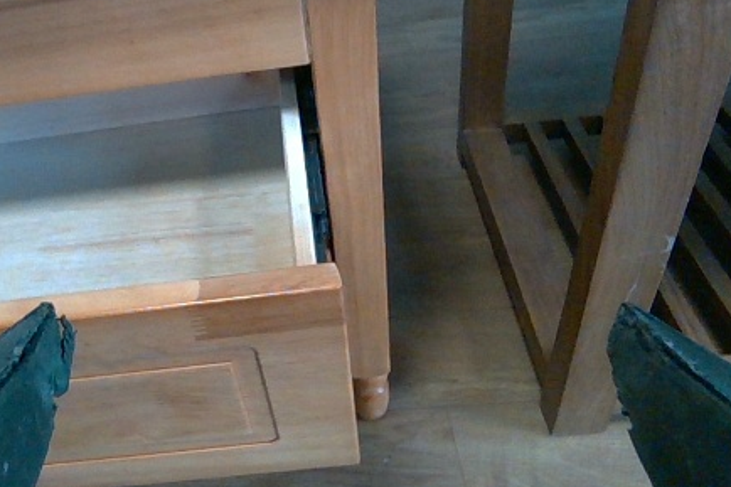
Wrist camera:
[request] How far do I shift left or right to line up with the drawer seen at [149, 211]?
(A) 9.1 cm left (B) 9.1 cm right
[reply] A
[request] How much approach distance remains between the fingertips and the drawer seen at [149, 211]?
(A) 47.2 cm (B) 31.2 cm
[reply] B
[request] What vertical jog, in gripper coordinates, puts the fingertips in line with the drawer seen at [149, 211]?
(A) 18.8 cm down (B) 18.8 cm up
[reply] A
